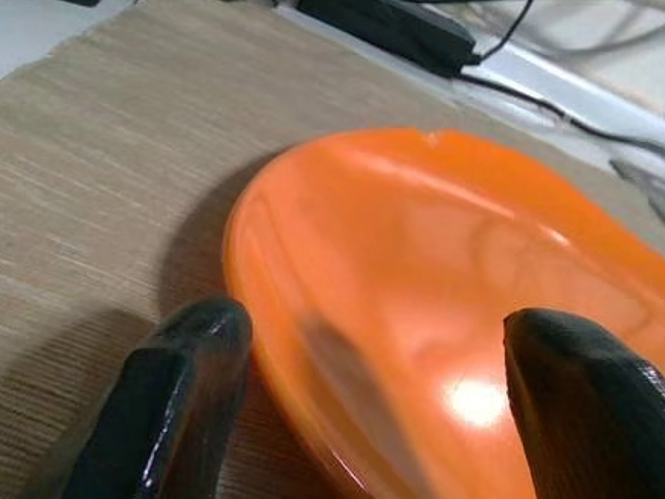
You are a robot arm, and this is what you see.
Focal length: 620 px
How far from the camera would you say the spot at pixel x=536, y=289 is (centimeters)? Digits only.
22.9
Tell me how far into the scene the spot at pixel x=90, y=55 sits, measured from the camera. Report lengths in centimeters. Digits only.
22.5
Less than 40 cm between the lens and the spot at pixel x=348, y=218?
yep
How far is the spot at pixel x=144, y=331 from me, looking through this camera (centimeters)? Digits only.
12.4
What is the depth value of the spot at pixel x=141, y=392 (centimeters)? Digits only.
6.8
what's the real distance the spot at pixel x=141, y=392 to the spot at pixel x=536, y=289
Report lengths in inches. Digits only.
7.4
